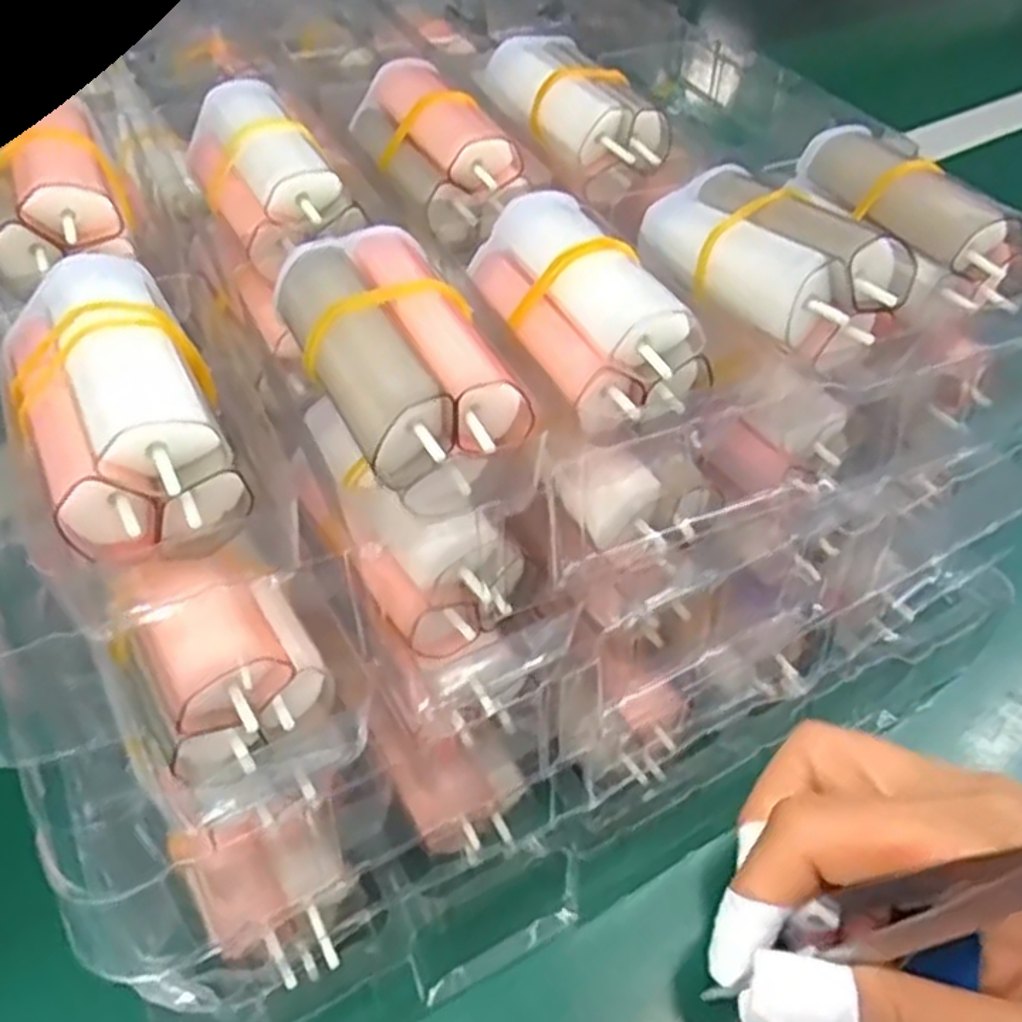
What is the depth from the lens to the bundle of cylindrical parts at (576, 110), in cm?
29.5
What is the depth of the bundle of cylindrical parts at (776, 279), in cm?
22.0
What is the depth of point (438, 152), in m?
0.262
